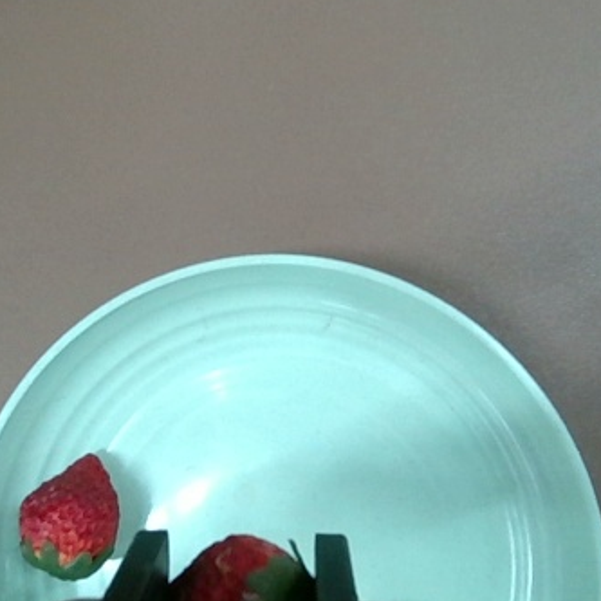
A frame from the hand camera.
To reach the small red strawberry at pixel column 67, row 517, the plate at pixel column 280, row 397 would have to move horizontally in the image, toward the left.
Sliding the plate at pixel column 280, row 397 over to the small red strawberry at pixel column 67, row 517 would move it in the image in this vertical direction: down.
